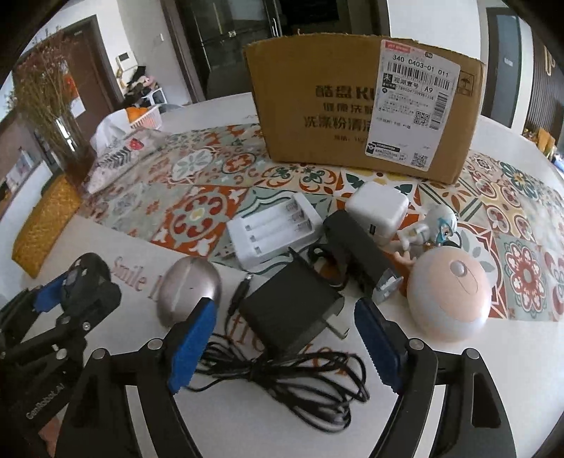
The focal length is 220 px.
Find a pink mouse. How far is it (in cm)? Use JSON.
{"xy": [449, 299], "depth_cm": 9.9}
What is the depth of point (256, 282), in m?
0.167
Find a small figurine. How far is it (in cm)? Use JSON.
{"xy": [430, 226], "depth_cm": 13.2}
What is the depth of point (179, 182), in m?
0.283
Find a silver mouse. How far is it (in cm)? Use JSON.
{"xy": [189, 291], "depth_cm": 13.7}
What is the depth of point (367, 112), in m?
0.163
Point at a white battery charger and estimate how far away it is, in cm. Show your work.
Pixel: (271, 229)
Opposite edges: (233, 248), (316, 211)
Apparent size = √((316 - 233)² + (248 - 211)²) = 91 px
True size ≈ 7.4 cm
Distance = focal length × true size / apparent size = 220 × 7.4 / 91 = 17.9 cm
